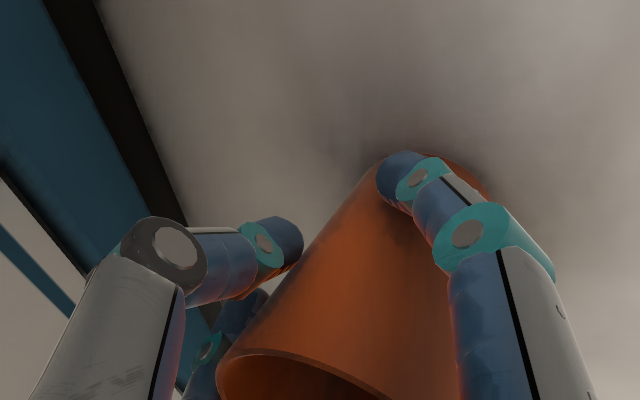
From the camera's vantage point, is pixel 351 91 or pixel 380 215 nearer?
pixel 380 215

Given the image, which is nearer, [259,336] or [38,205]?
[259,336]

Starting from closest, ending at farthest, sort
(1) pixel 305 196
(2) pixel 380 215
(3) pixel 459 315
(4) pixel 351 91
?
(3) pixel 459 315 → (2) pixel 380 215 → (4) pixel 351 91 → (1) pixel 305 196

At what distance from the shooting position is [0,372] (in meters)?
0.14

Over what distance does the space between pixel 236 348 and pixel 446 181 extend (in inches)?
2.24

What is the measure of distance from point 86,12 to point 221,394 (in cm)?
12.9

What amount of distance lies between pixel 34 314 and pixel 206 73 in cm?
10.6

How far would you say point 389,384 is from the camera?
0.08 meters

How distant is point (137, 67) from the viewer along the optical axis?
6.36 inches

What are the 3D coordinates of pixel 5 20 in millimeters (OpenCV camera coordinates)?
(-85, -49, 115)

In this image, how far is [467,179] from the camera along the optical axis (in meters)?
0.14

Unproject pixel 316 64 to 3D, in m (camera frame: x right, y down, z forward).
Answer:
(-0.001, -0.043, 0.135)

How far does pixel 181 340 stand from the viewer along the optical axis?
0.207 feet

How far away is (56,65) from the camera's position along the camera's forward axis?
0.435ft

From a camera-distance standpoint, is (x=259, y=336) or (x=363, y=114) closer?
(x=259, y=336)

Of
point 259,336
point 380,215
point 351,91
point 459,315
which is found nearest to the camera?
point 459,315

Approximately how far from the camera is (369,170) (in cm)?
15.3

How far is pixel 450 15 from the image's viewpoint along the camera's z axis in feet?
0.37

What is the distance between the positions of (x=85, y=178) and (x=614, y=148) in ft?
0.57

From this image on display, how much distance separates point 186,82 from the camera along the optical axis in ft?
0.52

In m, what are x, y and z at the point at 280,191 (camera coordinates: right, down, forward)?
(-0.017, -0.004, 0.187)

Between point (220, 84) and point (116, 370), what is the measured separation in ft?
0.40

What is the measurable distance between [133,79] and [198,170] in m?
0.05
